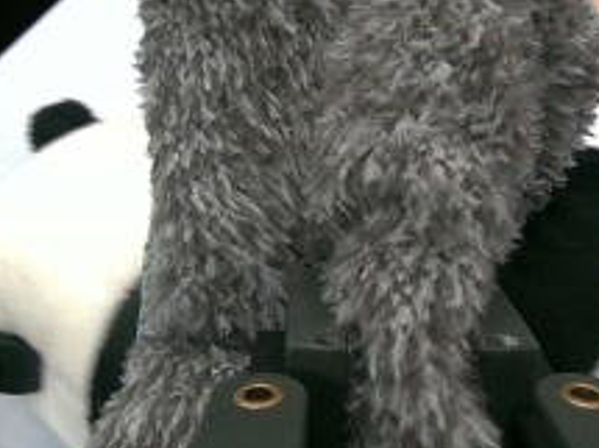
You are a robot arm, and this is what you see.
Q1. If I'm looking through this camera, how far away is pixel (399, 296) in inches? Answer in a sentence.
A1. The depth is 3.1 in.

Q2. Pixel (313, 62) is less than 7.9 in from camera, true?
A2. Yes

Q3. Need depth of pixel (246, 140) from the camera. I need it in inches. Tell me briefly.
A3. 3.9 in.

Q4. For pixel (59, 48) and pixel (313, 79), whose distance to the camera is larger? Tell me briefly.
A4. Probably pixel (59, 48).

